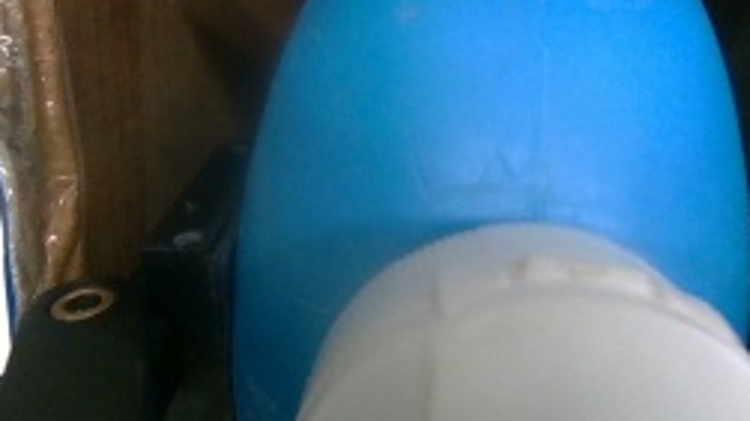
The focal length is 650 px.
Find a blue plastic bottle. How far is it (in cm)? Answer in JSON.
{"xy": [500, 91], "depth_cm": 7.2}
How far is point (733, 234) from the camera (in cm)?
7.9
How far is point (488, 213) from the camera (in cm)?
7.0
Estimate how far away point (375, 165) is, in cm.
7.3
